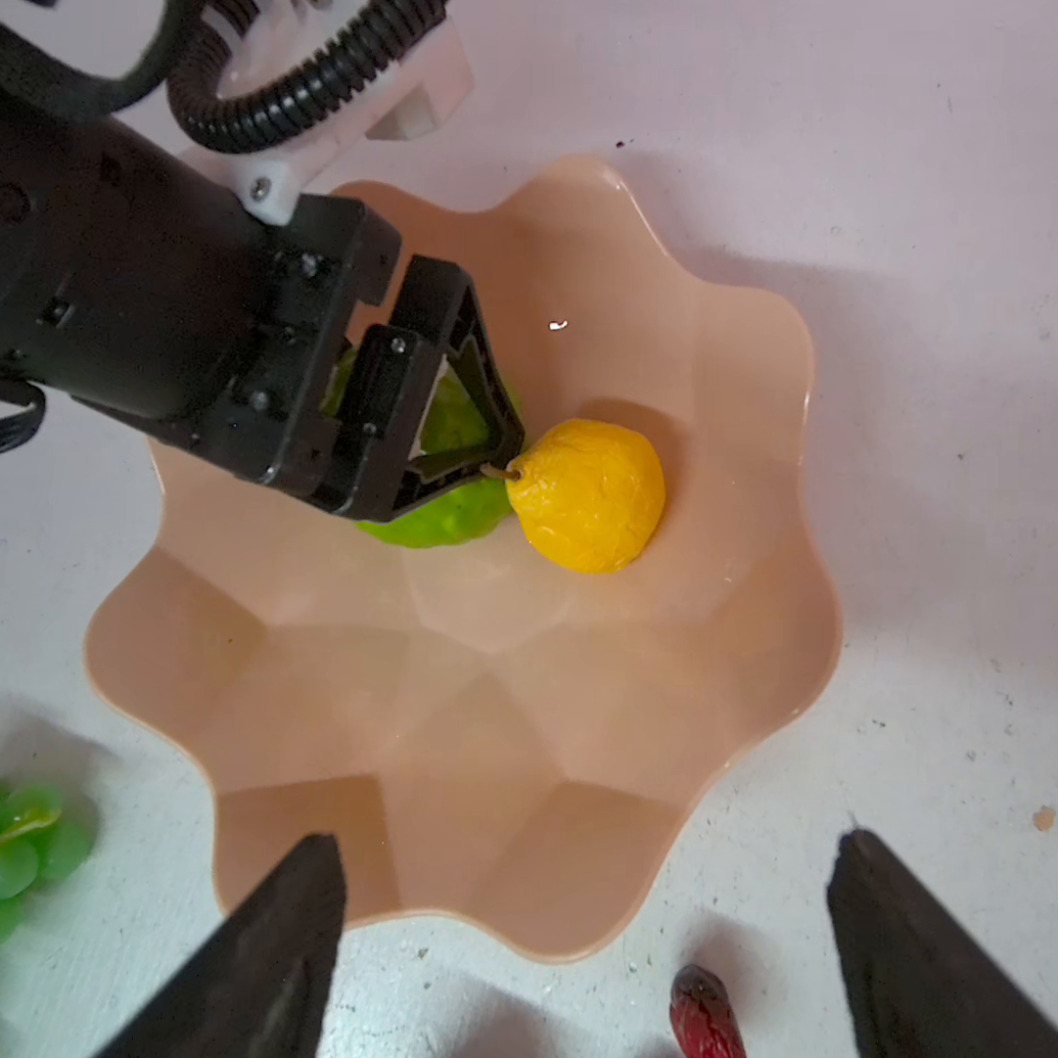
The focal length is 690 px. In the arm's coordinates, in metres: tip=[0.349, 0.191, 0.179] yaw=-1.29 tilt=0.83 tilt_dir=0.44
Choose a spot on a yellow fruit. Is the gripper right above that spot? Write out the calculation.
Yellow fruit: pixel (588, 487)
Where the gripper would land: (651, 803)
Gap right in the image ~ -0.017 m
Gap up in the image ~ 0.091 m
Image right, in the arm's axes = (cos(yaw), sin(yaw)) = (cos(-1.29), sin(-1.29)) = (0.277, -0.961)
Image up, in the arm's axes = (-sin(yaw), cos(yaw)) = (0.961, 0.277)
Move = gap right * image right + gap up * image up = -0.017 * (0.277, -0.961) + 0.091 * (0.961, 0.277) = (0.083, 0.042) m
Goal = tip + move = (0.349, 0.191) + (0.083, 0.042) = (0.432, 0.233) m
Distance to move = sqrt(0.083**2 + 0.042**2) = 0.093 m
Lined up (within 0.02 m)? 0.093 >= 0.02, so no
